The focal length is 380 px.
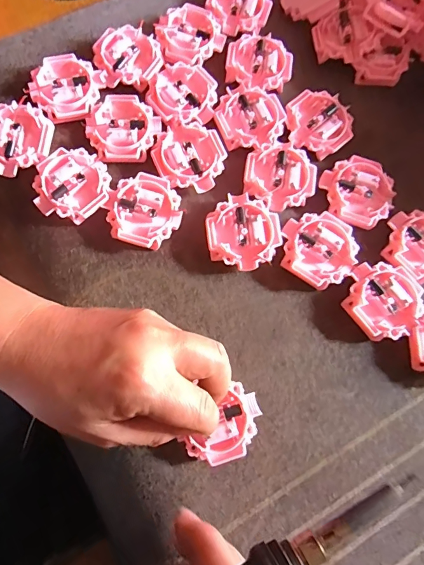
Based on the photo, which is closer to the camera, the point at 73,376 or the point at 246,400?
the point at 73,376

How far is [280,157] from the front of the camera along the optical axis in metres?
0.294

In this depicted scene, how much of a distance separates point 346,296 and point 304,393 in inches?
2.95

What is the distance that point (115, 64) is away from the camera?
11.29 inches

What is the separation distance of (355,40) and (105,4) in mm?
210

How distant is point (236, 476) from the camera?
0.848 feet

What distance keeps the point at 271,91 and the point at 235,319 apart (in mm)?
184

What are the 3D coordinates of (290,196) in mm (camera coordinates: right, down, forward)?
(55, -64, 289)

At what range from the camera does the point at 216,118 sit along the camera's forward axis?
29.6 cm

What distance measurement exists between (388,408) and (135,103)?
28.7 centimetres

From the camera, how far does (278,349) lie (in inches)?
11.02

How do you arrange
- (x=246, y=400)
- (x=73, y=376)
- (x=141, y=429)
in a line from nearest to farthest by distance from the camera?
(x=73, y=376) < (x=141, y=429) < (x=246, y=400)

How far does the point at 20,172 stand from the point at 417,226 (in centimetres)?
29.4

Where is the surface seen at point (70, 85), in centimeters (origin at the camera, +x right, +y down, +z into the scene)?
(-10.9, -15.0, 27.7)

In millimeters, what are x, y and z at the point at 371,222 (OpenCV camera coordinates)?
(115, -45, 301)

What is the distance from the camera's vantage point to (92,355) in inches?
7.48

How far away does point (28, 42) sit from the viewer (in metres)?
0.293

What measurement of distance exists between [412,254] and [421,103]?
140 millimetres

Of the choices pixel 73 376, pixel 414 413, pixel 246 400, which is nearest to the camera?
pixel 73 376

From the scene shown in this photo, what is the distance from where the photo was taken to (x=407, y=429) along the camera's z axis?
286 mm

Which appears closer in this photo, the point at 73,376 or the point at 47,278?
the point at 73,376

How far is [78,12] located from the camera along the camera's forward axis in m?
0.307
